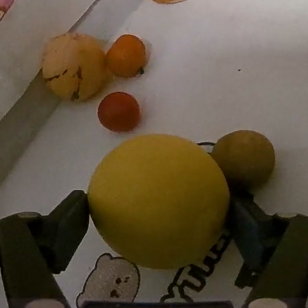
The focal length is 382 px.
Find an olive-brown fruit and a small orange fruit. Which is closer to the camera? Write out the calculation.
Olive-brown fruit: at (245, 158), depth ≈ 16.1 cm
Small orange fruit: at (126, 55), depth ≈ 25.5 cm
Compare the depths: 16.1 < 25.5
Answer: olive-brown fruit
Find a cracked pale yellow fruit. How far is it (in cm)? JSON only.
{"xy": [74, 66], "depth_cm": 24.9}
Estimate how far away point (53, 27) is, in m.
0.27
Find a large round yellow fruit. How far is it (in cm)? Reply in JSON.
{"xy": [157, 199], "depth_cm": 12.1}
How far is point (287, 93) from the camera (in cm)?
19.4
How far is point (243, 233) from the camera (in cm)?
11.2
